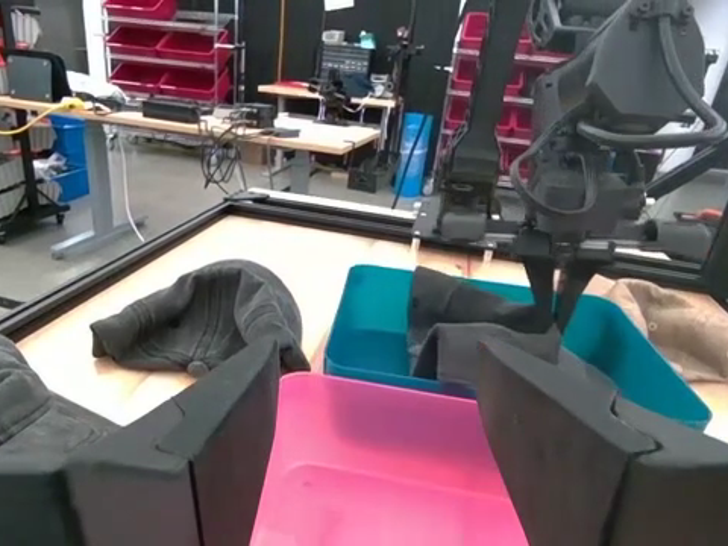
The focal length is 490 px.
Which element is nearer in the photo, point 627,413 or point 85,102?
point 627,413

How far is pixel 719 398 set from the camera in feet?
1.592

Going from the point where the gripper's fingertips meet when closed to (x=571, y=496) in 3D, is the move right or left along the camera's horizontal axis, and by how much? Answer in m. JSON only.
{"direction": "right", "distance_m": 0.026}

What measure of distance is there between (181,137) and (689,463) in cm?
251.5

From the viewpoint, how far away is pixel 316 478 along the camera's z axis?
32.0 cm

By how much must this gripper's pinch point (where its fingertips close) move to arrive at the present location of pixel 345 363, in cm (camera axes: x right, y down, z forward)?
(-2.2, 6.6, 35.6)

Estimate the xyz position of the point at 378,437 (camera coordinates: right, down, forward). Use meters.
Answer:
(0.009, 0.108, 0.321)

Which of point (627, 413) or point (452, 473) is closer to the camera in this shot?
point (627, 413)

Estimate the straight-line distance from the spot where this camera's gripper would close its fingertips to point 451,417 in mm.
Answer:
222

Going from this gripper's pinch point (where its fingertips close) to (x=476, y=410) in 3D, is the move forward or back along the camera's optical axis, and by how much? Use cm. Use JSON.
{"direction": "forward", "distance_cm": 20.0}

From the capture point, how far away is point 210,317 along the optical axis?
42.8 centimetres

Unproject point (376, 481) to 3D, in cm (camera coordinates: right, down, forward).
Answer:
(0.8, 13.8, 32.5)

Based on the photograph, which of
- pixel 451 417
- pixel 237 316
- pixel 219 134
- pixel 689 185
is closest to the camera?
pixel 451 417

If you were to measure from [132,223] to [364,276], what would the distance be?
295.9 cm

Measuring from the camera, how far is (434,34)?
4.130 meters

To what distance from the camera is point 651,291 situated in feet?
1.836

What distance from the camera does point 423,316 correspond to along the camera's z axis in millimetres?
475

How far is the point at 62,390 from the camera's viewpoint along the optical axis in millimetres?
372

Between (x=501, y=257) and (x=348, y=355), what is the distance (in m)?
0.388

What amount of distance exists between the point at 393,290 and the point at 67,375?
0.309 metres

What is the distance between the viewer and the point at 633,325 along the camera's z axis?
451 mm

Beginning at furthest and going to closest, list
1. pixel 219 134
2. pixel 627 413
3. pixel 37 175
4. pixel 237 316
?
pixel 37 175, pixel 219 134, pixel 237 316, pixel 627 413

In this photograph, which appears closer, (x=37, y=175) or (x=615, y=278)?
(x=615, y=278)

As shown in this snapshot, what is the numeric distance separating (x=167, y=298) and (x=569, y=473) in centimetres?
40.2

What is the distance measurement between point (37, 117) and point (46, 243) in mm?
715

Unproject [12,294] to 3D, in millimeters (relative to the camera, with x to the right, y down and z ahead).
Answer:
(-1661, 104, 2205)

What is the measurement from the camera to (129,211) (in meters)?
3.257
